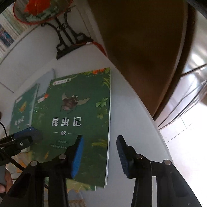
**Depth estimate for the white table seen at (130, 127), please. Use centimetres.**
14.7 cm

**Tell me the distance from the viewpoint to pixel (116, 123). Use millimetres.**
155 mm

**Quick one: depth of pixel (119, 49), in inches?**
9.7 in

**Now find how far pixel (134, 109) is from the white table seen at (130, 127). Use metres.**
0.031 m

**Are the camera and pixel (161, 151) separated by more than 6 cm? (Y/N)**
Y

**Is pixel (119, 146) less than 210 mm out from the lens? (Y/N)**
Y

